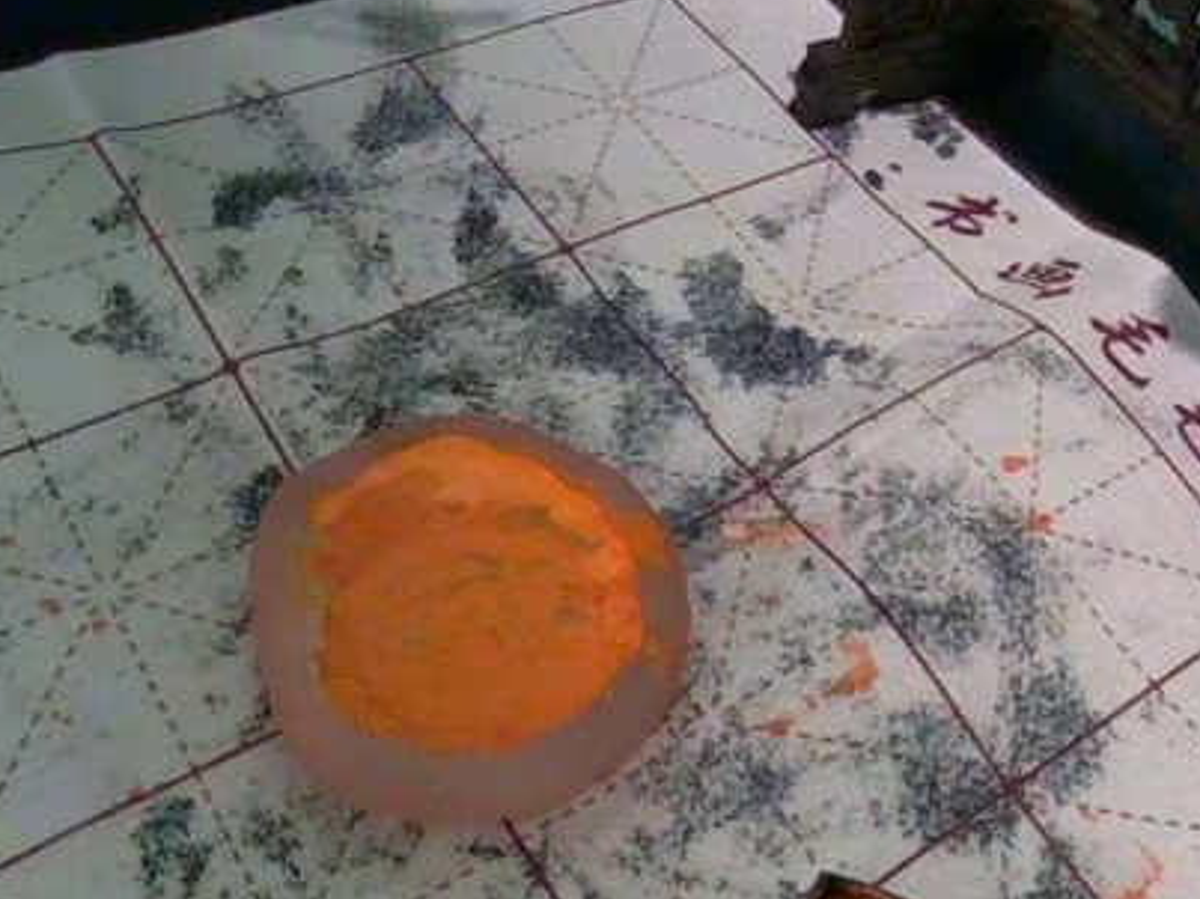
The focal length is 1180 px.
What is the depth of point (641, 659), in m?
0.26
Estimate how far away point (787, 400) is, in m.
0.32
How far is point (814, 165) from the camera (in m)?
0.37
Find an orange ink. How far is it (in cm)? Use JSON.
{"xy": [480, 617], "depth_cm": 25.7}
